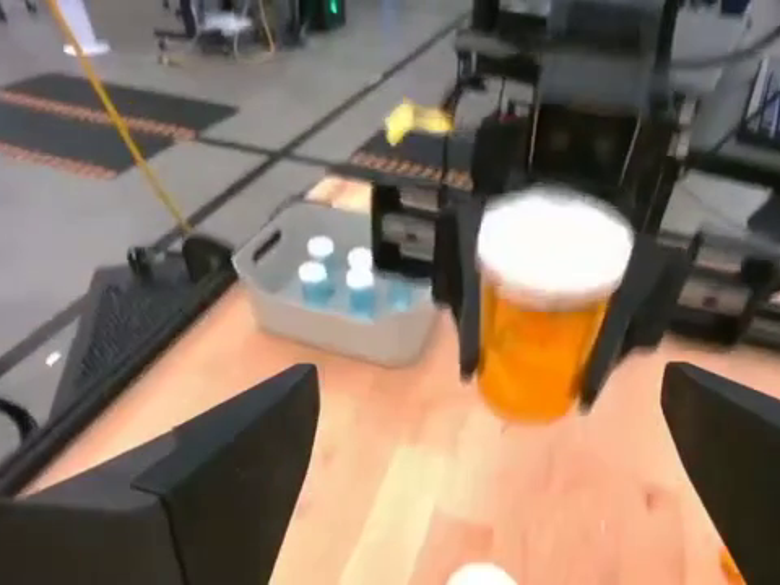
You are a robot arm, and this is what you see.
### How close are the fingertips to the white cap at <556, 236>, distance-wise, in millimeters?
roughly 64 millimeters

